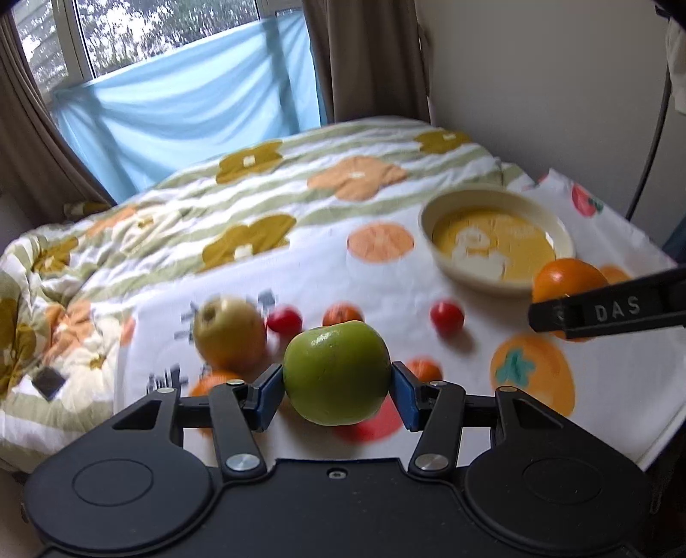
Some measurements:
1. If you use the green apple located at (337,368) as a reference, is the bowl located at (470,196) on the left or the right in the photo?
right
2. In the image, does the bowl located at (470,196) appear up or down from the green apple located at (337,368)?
up
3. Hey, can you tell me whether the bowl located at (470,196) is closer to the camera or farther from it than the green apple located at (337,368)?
farther
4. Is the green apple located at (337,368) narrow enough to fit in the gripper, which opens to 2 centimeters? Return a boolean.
false
